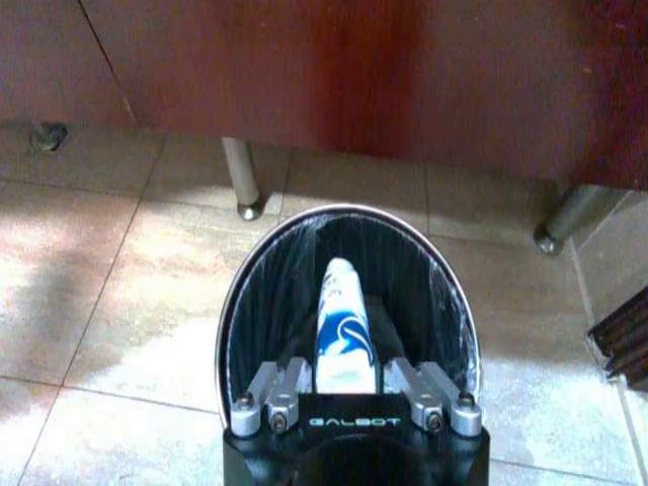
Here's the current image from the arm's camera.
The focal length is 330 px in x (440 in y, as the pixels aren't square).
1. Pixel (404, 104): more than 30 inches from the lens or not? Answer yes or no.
No
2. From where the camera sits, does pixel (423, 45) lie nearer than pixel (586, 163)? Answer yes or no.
Yes
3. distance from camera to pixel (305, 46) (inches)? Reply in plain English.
Roughly 15.5 inches from the viewpoint.
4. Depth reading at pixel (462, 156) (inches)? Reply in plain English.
That's 18.3 inches.
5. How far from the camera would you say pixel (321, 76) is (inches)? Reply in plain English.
I'd say 16.4 inches.
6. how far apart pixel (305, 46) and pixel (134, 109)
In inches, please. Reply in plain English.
Approximately 11.1 inches.
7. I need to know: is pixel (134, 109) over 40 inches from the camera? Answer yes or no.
No
